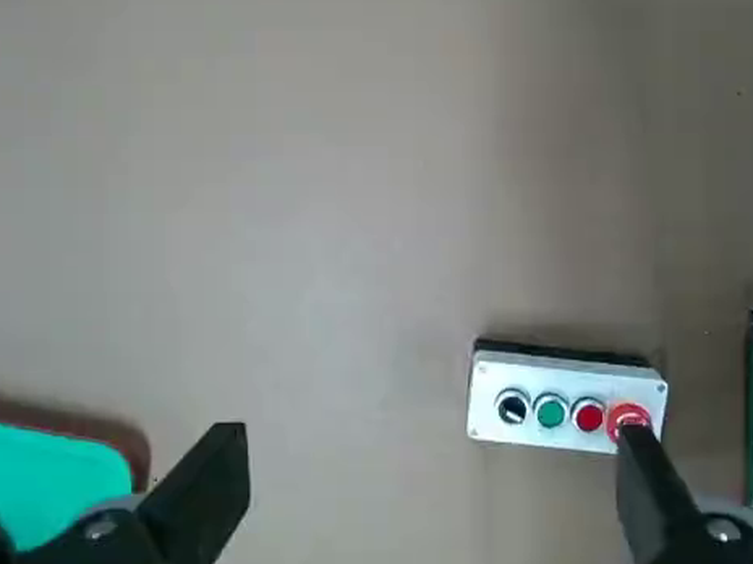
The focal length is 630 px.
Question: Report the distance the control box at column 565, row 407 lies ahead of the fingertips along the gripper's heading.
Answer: 0.37 meters

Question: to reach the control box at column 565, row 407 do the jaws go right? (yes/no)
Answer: yes

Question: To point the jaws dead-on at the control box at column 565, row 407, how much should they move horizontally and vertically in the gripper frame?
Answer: right: 0.08 meters / down: 0.15 meters

